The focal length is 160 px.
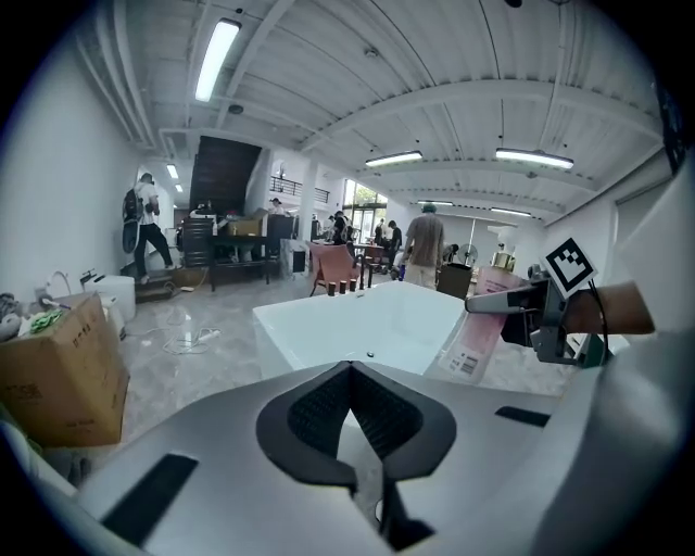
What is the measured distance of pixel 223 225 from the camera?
2.50 meters

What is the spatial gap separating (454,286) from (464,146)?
253.0 cm

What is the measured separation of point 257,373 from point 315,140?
3.72 metres

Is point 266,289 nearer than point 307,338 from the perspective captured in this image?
No

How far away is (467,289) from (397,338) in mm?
1543

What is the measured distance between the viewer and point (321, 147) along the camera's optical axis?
3064 mm

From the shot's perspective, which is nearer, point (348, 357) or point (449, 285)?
point (348, 357)

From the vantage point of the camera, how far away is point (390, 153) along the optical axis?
3024mm

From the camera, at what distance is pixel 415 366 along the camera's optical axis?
3.766ft

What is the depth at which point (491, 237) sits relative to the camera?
4655 millimetres

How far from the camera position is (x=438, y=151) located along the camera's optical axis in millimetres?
2507

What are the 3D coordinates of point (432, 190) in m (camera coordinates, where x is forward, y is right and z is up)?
(4.546, 2.688, 2.819)

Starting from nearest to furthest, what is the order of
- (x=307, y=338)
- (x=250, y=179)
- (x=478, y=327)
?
(x=478, y=327), (x=307, y=338), (x=250, y=179)

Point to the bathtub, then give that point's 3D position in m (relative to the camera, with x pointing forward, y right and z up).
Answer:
(327, 327), at (1.057, -0.141, -0.326)

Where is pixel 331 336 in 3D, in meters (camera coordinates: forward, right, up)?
(1.092, -0.117, -0.399)

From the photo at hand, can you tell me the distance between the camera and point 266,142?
2.46m

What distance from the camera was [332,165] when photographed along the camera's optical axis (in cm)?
364.6

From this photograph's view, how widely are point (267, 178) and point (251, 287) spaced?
231.5 cm

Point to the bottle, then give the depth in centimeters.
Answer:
(485, 331), 19.9 centimeters
